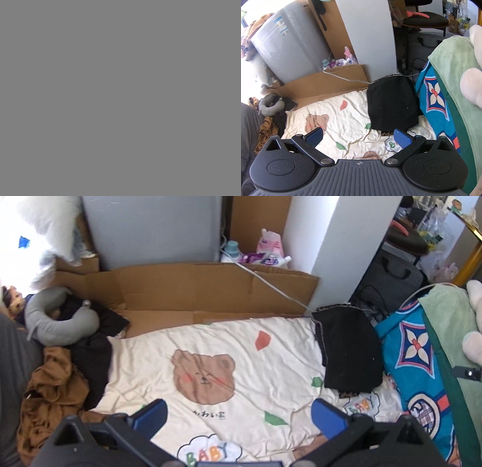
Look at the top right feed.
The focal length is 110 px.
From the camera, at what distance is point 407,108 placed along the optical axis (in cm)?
57.1

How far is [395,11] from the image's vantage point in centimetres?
43.7

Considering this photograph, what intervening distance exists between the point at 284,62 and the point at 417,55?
105.9 centimetres

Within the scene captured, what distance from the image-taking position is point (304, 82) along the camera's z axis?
2.692 ft

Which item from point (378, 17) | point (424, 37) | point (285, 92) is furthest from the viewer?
point (285, 92)

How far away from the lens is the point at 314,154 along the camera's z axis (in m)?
0.062

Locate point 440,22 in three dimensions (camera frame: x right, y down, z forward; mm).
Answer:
(567, -558, 477)

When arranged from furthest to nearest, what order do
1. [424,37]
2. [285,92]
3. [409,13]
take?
[285,92] > [424,37] > [409,13]

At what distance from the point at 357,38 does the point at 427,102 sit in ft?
1.615

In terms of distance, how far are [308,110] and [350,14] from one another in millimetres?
757

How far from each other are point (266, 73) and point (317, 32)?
1.912 feet

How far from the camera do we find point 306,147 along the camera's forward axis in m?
0.069

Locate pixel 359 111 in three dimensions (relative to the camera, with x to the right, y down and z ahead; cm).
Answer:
(-1.0, 6.5, 71.9)

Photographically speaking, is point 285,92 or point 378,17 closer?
point 378,17

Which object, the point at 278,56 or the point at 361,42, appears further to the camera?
the point at 278,56

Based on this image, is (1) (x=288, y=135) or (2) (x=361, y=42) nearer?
(2) (x=361, y=42)

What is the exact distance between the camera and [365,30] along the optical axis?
49.0 cm

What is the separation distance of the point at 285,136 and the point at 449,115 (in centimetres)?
106.6

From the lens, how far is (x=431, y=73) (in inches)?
16.47

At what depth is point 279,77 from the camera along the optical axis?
32.28 inches

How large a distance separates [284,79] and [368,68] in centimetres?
75.6

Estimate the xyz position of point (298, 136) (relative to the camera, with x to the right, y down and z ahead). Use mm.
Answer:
(-56, 31, 85)

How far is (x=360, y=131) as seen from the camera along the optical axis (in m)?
0.647
